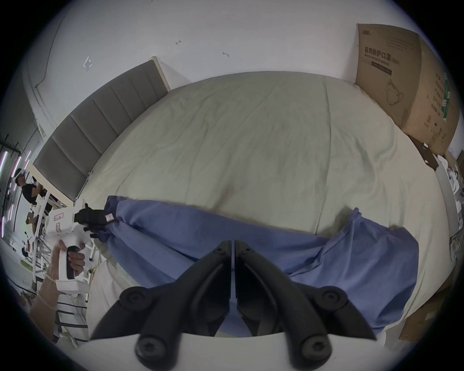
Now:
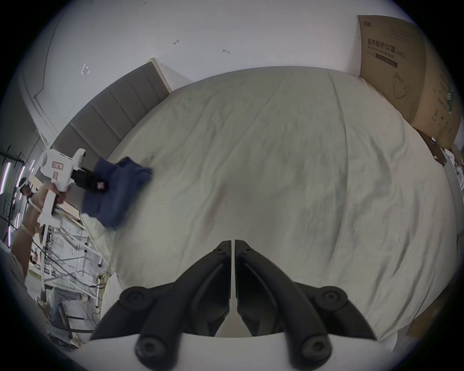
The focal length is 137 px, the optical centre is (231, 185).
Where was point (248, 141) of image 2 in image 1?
[236, 139]
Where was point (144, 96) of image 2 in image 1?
[144, 93]
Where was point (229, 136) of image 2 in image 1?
[220, 134]
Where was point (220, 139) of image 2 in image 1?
[211, 136]
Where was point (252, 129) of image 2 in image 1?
[242, 128]
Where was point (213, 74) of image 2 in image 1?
[212, 76]
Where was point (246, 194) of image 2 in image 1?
[231, 185]
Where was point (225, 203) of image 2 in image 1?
[211, 192]
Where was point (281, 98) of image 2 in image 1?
[272, 101]
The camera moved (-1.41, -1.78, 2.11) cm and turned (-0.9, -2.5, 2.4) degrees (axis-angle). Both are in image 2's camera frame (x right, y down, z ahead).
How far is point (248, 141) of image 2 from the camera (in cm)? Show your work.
In image 1: (236, 139)
Lens distortion: small
Without the rotation = (236, 139) rotated by (0.9, 2.5, -2.4) degrees = (240, 136)
Shift in x = 240 − 248 = -8 px, too small to triangulate
Depth ≈ 27.6 cm
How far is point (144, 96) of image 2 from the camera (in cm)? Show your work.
In image 1: (144, 93)
Lens distortion: too large to triangulate
Depth ≈ 72.2 cm
